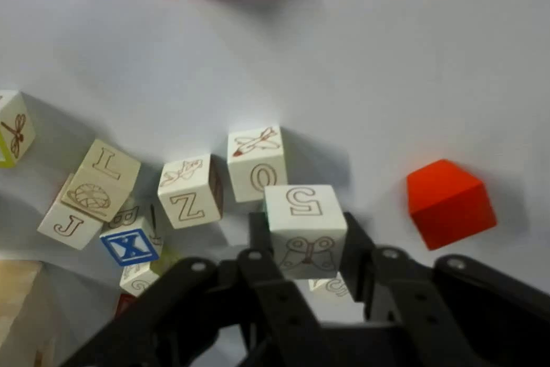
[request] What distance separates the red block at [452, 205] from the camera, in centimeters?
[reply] Its depth is about 21.6 cm.
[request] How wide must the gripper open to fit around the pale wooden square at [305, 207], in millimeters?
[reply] 30 mm, roughly.
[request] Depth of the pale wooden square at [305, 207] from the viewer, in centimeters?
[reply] It's about 16.1 cm away.
